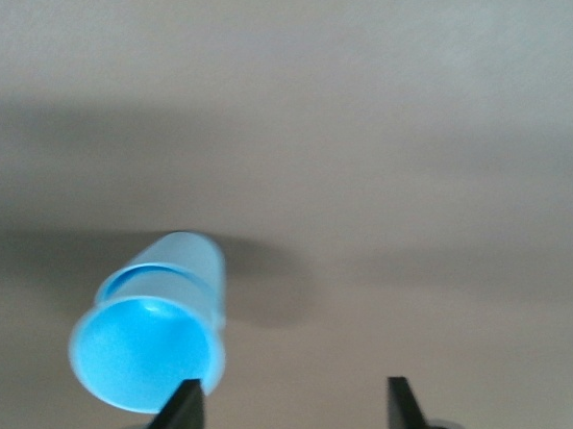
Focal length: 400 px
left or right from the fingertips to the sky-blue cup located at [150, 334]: Left.
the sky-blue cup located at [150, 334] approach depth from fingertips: 10 cm.
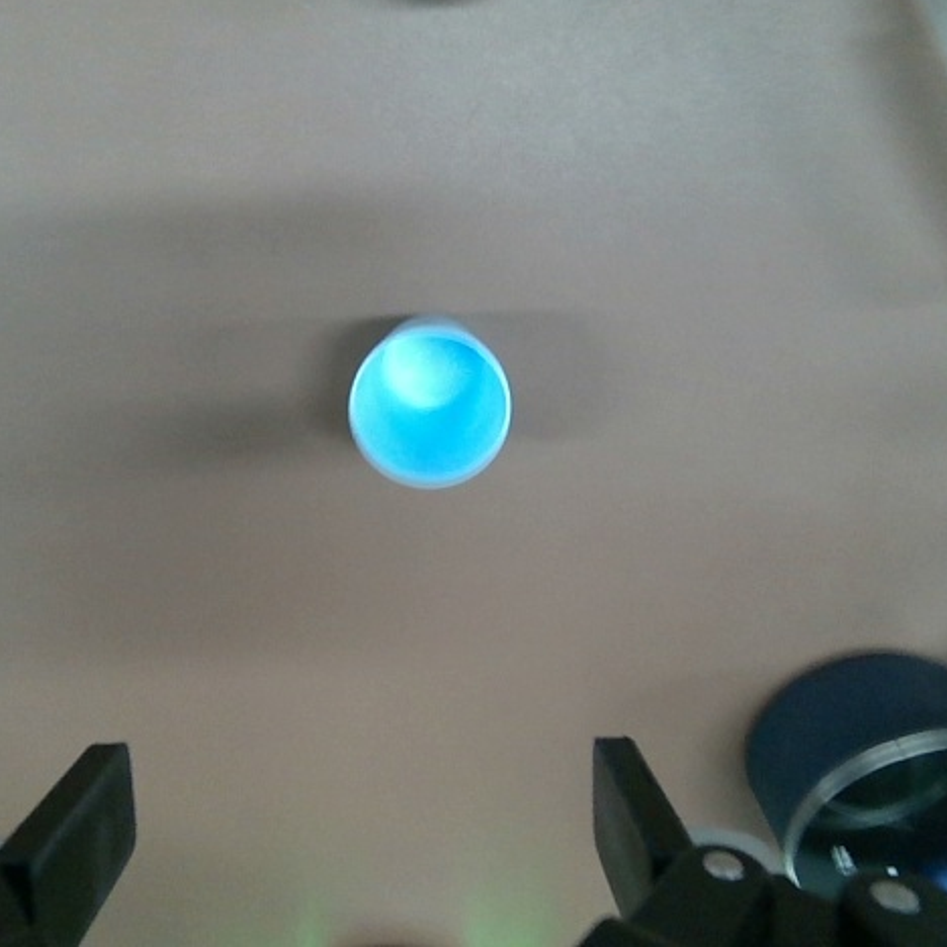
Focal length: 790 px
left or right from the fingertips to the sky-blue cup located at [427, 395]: Right.
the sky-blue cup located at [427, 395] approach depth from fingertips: 30 cm.
